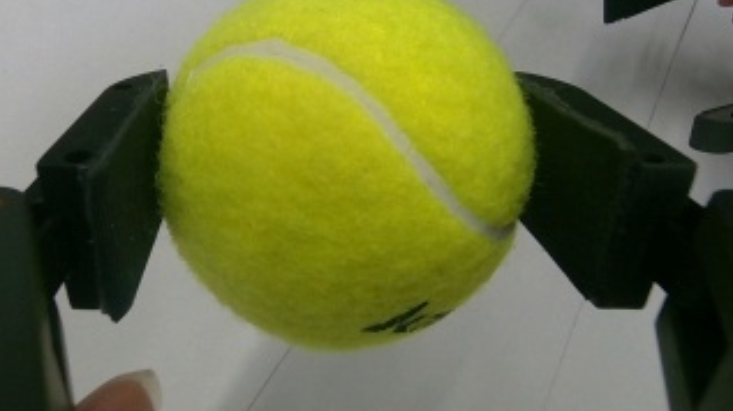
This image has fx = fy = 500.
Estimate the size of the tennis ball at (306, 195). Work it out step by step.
True size ≈ 6.8 cm
Edges: (212, 290), (477, 25)
Apparent size = √((477 - 212)² + (290 - 25)²) = 375 px
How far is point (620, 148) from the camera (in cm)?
7.8
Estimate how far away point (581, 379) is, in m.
0.198
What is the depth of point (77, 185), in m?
0.074
